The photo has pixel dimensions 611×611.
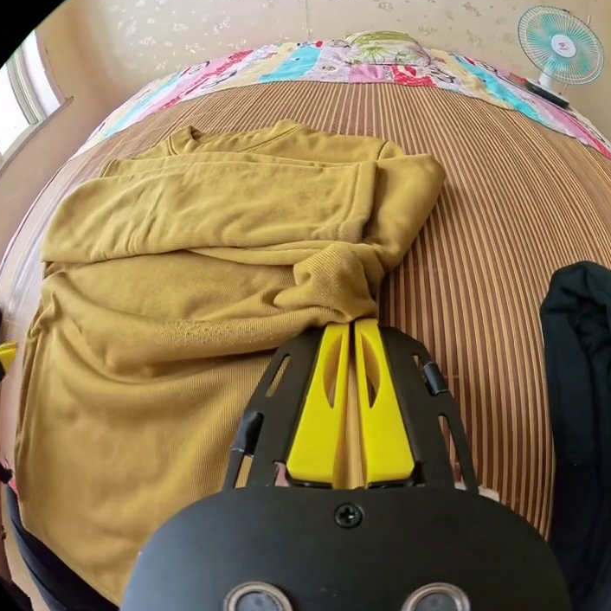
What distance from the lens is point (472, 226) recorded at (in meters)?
0.25

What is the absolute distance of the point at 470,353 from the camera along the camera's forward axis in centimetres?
18.6

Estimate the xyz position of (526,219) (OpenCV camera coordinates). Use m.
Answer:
(0.311, -0.136, 0.245)

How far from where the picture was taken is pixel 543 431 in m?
0.14

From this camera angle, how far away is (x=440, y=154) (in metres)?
0.33

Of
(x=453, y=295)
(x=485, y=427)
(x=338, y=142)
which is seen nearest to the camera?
(x=485, y=427)

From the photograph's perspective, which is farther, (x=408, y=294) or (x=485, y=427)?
(x=408, y=294)

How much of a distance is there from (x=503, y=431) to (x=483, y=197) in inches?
12.15

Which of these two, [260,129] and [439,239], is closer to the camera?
[439,239]

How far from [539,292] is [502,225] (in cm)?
10.4

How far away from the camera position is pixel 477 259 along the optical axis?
22.8cm

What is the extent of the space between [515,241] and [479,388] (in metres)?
0.20

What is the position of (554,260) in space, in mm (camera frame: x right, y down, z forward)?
(326, -72, 210)

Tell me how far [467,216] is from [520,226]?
88mm

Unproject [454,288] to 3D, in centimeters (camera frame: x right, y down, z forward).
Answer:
(15.1, -2.0, 21.6)

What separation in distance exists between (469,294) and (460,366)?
0.08 meters

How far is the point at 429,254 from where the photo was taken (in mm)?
238

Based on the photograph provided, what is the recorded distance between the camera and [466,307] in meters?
0.20

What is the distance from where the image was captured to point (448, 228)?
251mm

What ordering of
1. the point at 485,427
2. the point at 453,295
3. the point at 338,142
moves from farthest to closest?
the point at 338,142 → the point at 453,295 → the point at 485,427

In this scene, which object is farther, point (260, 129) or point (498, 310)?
point (260, 129)

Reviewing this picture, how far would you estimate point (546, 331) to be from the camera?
173 millimetres

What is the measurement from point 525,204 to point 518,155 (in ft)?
0.66
